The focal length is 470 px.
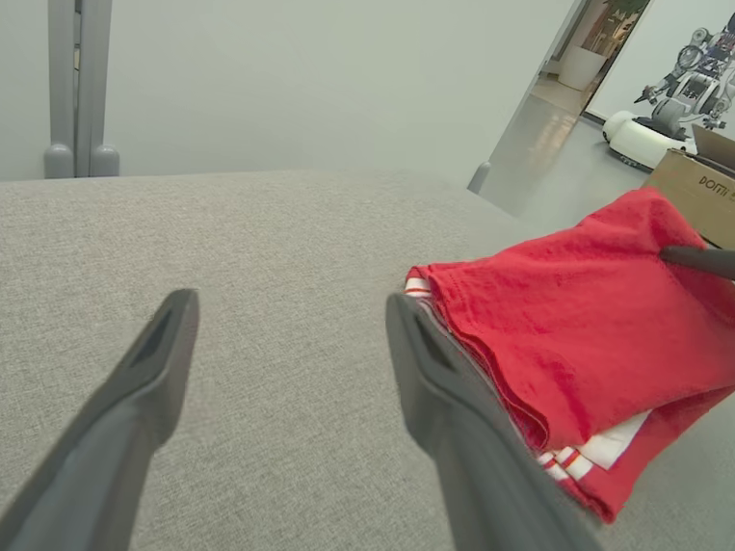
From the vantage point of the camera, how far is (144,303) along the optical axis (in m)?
0.256

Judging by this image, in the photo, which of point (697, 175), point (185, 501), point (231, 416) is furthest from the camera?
point (697, 175)

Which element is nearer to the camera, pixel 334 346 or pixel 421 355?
pixel 421 355

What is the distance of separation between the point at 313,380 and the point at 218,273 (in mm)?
101

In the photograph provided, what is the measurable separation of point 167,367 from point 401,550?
0.593 ft

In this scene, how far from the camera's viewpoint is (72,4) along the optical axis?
52.9cm

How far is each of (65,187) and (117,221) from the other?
0.070 m

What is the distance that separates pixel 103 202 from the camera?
334mm

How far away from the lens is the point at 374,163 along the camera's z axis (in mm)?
1058

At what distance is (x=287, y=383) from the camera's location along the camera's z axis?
0.254 m

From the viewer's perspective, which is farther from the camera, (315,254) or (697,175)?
(697,175)

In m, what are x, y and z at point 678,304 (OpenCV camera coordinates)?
(0.224, 0.022, 0.381)

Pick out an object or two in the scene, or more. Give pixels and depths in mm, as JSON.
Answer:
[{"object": "cardboard box", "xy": [731, 193], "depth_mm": 2193}]

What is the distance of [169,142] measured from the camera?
72.8 cm

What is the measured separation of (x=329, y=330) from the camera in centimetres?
30.2

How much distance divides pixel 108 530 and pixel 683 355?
395 millimetres

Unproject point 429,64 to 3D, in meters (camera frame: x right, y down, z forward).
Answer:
(0.120, -0.421, 0.972)

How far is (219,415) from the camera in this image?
0.220 m
